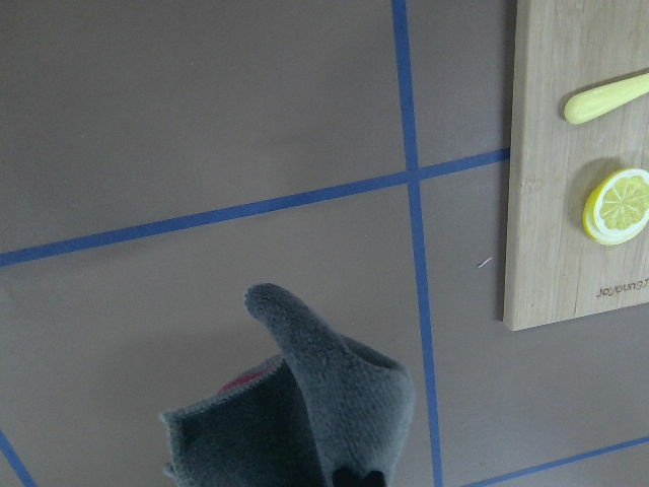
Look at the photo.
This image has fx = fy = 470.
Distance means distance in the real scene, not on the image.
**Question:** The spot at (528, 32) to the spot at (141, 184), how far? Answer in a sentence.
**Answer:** They're about 12 inches apart.

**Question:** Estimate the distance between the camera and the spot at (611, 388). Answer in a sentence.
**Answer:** The depth is 21 inches.

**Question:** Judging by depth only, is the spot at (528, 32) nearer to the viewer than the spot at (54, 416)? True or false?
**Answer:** true

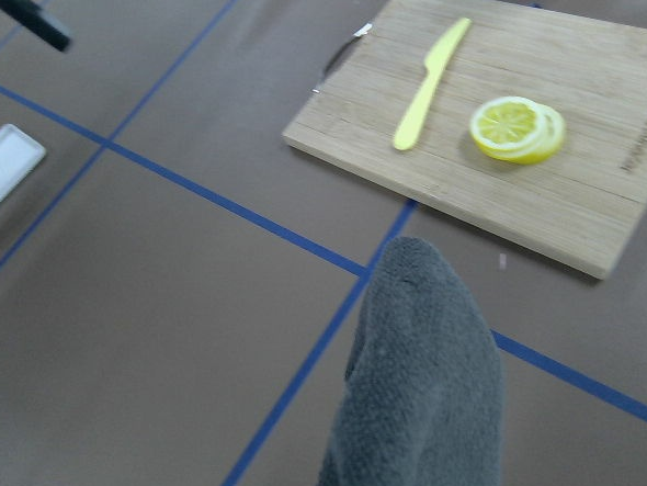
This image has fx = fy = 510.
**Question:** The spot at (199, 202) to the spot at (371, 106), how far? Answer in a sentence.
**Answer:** They're about 8 inches apart.

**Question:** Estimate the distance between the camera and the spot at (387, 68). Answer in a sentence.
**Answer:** The depth is 21 inches.

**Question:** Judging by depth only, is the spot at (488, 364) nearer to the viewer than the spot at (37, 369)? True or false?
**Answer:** true

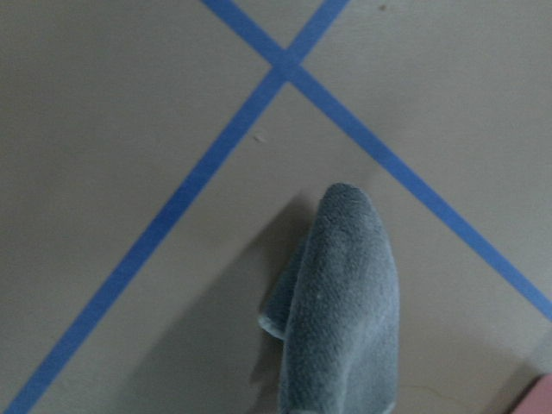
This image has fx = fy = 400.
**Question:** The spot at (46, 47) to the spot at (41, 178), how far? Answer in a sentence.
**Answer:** They're about 2 inches apart.

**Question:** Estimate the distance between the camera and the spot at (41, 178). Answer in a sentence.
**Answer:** The depth is 7 inches.

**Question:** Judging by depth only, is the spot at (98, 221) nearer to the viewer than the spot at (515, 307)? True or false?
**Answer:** true

